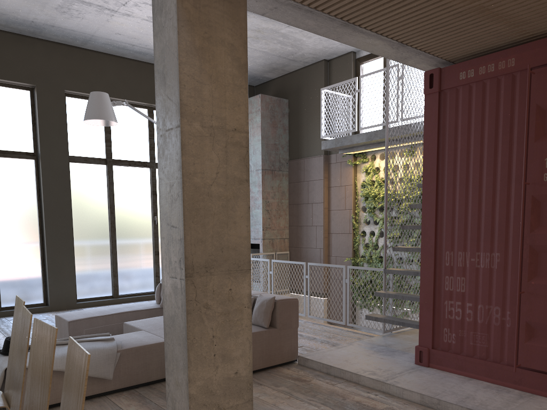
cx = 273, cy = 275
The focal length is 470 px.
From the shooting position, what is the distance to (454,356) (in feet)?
15.8

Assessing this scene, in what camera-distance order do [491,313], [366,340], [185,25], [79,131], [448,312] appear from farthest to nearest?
[79,131], [366,340], [448,312], [491,313], [185,25]

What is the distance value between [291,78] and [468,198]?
24.1 ft

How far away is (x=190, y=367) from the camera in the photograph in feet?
10.1

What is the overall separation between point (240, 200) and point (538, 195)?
2.67 m

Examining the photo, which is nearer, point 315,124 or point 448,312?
point 448,312

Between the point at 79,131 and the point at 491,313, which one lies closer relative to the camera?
the point at 491,313

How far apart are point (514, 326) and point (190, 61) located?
141 inches

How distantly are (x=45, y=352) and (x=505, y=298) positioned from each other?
392 cm

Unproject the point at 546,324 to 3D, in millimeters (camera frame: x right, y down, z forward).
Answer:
(2384, 426, 4086)

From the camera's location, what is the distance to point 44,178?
8.91 meters

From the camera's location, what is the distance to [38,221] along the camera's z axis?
906 centimetres

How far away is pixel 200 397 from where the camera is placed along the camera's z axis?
3.14 m

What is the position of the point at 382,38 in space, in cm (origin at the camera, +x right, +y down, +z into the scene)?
(95, -207, 407)

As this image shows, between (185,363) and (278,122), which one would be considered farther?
(278,122)

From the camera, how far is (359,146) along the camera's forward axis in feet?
28.7

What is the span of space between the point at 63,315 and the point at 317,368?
12.0 ft

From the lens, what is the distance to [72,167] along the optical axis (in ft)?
30.8

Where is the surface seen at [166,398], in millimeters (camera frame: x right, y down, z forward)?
(-761, 878, 3343)

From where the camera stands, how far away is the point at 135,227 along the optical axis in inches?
406

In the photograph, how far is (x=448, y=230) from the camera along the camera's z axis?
4782 millimetres

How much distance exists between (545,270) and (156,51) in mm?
3591

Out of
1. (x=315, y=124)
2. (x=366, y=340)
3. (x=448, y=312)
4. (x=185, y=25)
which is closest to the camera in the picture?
(x=185, y=25)
